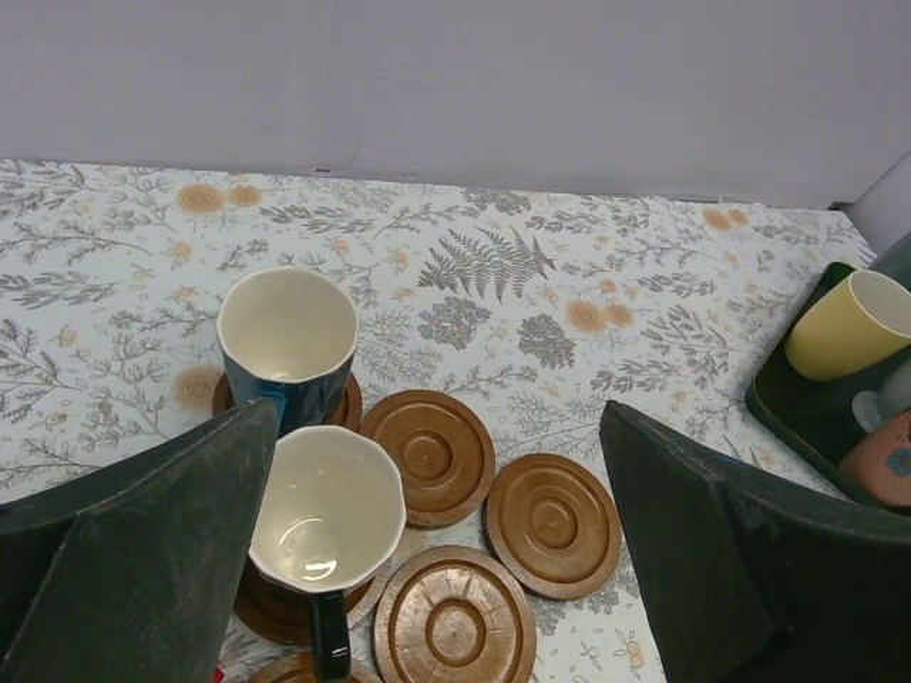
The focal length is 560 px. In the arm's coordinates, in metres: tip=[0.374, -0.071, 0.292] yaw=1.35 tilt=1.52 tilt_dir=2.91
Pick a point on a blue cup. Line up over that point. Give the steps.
Blue cup: at (286, 326)
Going straight down, the gripper lands at: (359, 570)
Error right in the picture ≈ -0.061 m
Error up in the picture ≈ 0.154 m
Picture right, in the arm's axes = (cos(yaw), sin(yaw)) = (cos(1.35), sin(1.35)) = (0.219, 0.976)
Picture up, in the arm's axes = (-sin(yaw), cos(yaw)) = (-0.976, 0.219)
Move = error right · picture right + error up · picture up = -0.061 · (0.219, 0.976) + 0.154 · (-0.976, 0.219) = (-0.164, -0.026) m
Target = tip + move = (0.374, -0.071) + (-0.164, -0.026) = (0.210, -0.097) m
Distance to move = √((-0.164)² + (-0.026)²) = 0.166 m
Lined up to begin with (within 0.02 m)? 0.166 ≥ 0.02, so no
